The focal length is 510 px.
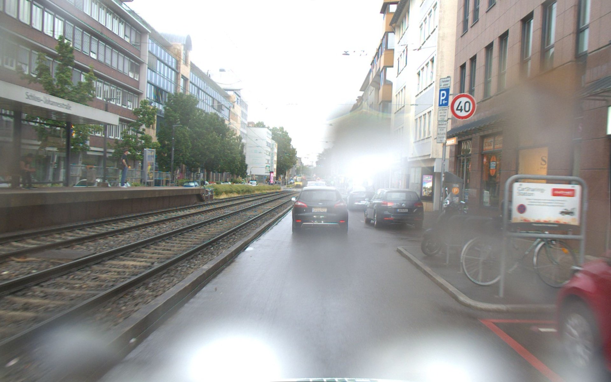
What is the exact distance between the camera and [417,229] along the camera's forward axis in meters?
18.6

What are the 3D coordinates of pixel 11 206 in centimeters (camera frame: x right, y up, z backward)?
(-779, -45, -1339)

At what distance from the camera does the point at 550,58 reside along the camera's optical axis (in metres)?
15.0

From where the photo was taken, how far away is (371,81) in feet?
189

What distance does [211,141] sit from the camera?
6739cm

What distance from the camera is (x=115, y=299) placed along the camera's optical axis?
6837 millimetres

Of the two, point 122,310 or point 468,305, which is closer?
point 122,310

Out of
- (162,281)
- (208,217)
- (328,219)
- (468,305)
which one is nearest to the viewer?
(468,305)

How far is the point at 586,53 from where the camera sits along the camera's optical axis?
41.7 feet

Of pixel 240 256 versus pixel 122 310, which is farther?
pixel 240 256

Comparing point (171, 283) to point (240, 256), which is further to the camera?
point (240, 256)

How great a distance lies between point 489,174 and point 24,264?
17391 millimetres

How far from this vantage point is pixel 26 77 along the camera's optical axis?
110 ft

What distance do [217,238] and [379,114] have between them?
36.0 metres

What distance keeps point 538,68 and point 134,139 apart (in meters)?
48.7

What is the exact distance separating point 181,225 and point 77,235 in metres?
4.06

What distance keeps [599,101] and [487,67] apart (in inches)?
350

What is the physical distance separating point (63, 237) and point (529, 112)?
42.8 feet

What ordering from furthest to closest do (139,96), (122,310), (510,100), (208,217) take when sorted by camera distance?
(139,96) → (208,217) → (510,100) → (122,310)

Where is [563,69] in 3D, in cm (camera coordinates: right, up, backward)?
(666, 297, -1352)

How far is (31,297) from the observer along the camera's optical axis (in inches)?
283

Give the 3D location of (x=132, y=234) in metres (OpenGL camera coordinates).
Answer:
(-5.11, -1.29, -14.79)

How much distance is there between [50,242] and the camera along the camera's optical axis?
13.0m
